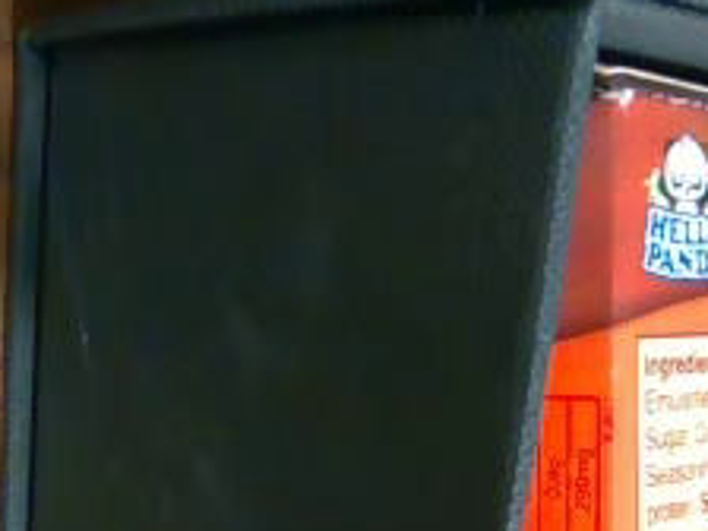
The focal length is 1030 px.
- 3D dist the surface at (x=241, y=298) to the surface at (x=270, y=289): 5 millimetres
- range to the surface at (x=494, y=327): 77 millimetres
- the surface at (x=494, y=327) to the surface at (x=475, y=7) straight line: 23 millimetres
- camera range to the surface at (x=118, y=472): 115 millimetres
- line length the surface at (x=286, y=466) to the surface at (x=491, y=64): 40 millimetres
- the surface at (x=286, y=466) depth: 94 millimetres
